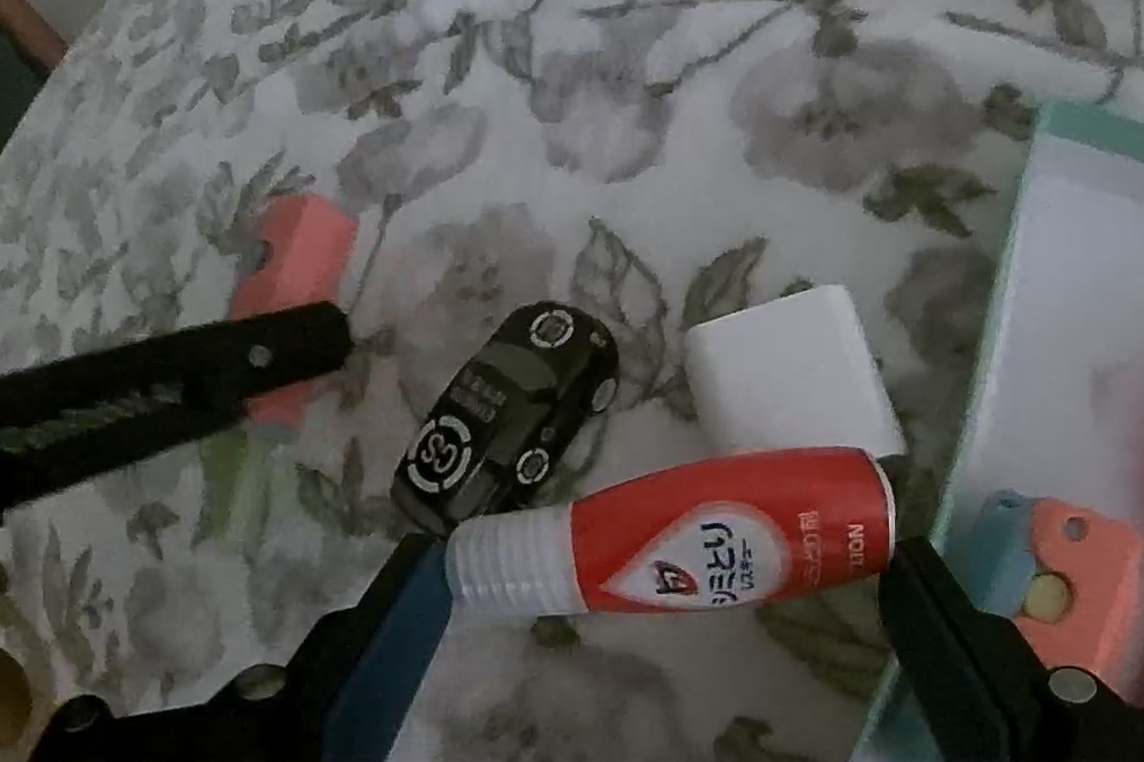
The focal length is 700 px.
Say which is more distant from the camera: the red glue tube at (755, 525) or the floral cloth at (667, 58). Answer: The floral cloth.
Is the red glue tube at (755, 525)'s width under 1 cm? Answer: No.
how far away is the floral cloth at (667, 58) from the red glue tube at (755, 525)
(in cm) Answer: 17.2 cm.
